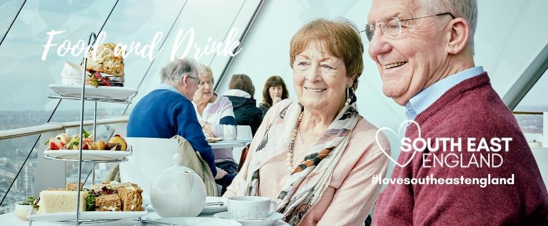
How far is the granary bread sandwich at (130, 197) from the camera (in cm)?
142.9
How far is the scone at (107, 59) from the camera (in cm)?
152.9
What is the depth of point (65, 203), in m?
1.392
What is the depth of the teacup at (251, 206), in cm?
150.6
